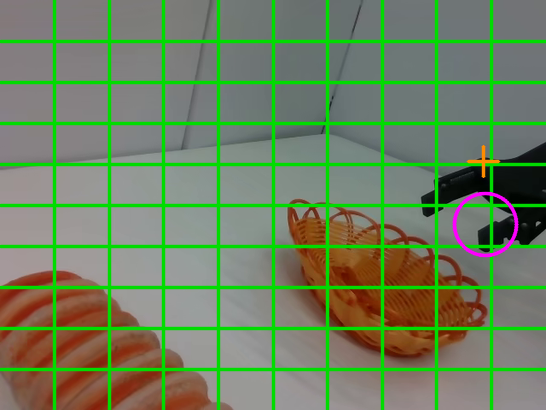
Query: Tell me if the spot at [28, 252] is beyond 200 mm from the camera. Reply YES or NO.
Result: YES
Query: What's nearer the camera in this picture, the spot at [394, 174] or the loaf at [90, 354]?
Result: The loaf at [90, 354]
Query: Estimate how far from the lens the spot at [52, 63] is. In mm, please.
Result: ~430 mm
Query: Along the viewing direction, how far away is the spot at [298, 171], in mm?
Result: ~643 mm
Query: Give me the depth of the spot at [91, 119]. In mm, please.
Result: ~485 mm
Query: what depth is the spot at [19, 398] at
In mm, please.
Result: ~213 mm
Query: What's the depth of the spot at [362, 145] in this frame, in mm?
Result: ~861 mm
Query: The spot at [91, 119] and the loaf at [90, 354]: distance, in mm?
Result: ~322 mm
